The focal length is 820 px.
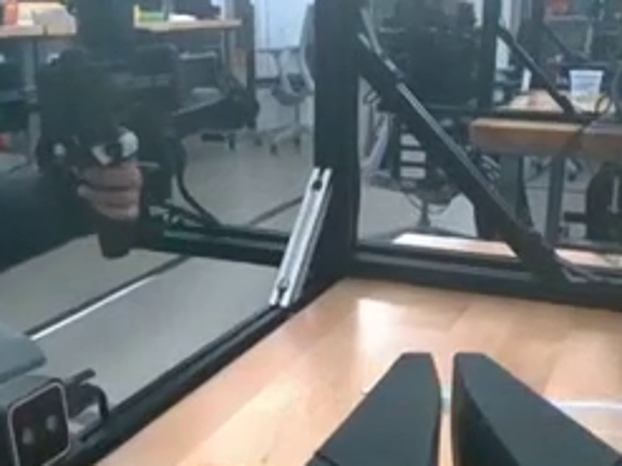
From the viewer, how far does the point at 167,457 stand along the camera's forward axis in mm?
486

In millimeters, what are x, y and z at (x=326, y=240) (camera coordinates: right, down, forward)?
(16, 8, 807)

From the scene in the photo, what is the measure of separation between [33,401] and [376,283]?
16.51 inches

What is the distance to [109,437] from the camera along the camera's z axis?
49.7cm

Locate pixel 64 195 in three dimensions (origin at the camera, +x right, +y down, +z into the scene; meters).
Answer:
(-0.206, -0.031, 0.706)

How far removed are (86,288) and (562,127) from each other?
2.049m

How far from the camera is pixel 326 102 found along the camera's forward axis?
78.5 cm

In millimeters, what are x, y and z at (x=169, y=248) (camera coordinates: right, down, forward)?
(-152, 17, 906)

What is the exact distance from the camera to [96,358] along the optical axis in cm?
260.6

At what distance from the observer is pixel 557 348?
639 mm

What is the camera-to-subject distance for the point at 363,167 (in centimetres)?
80.3

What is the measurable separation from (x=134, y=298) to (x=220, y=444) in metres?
2.731

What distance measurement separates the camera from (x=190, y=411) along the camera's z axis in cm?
54.5

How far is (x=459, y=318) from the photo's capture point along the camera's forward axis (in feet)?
2.328

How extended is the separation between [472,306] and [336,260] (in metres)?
0.148

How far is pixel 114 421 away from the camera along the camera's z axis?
1.693 feet

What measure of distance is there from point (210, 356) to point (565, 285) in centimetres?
33.5
